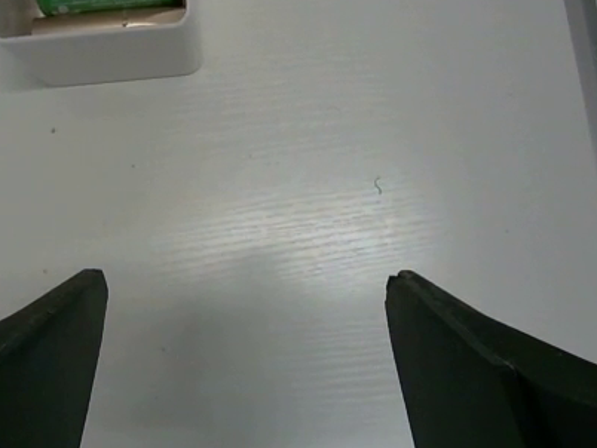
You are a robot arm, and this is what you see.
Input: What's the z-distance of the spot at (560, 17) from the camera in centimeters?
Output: Somewhere near 34.4 cm.
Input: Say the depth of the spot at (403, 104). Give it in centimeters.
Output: Approximately 33.3 cm.
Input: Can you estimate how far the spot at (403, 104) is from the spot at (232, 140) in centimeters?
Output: Roughly 9.9 cm in a straight line.
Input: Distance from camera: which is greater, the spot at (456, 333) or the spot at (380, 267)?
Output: The spot at (380, 267) is the more distant one.
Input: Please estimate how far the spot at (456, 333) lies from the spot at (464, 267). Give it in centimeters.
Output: It comes to 23.4 cm.
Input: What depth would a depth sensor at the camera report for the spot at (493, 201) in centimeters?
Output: 33.3 cm.
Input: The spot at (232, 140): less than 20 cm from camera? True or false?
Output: False
